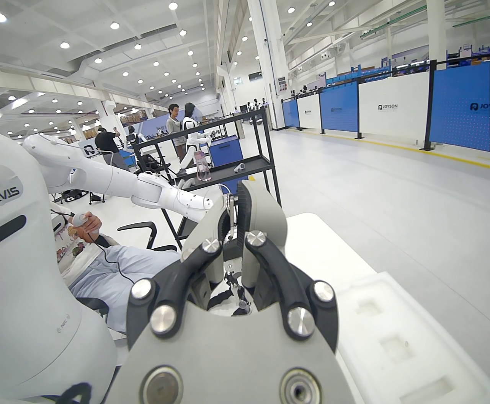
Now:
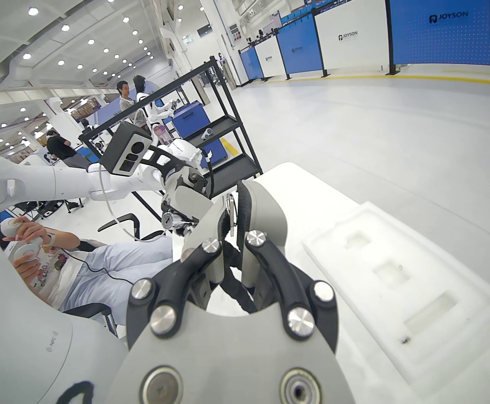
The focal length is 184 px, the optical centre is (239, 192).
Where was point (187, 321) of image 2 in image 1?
on the gripper
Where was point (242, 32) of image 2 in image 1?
[288, 84]
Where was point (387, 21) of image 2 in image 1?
[427, 101]
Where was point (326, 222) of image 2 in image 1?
[340, 282]
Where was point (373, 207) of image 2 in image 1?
[389, 278]
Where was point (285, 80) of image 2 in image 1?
[320, 133]
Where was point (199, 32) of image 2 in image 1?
[250, 77]
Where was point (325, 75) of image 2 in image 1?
[359, 137]
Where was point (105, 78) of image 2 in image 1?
[159, 96]
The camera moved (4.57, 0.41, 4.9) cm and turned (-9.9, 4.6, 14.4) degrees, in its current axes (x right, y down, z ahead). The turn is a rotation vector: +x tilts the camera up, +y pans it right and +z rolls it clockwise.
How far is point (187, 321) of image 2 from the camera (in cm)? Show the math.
Match in image 1: it moves with the camera, so can't triangulate
Depth: about 5.9 cm
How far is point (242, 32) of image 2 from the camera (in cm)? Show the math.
Match in image 1: (288, 84)
Lens distortion: too large to triangulate
Depth: about 523.7 cm
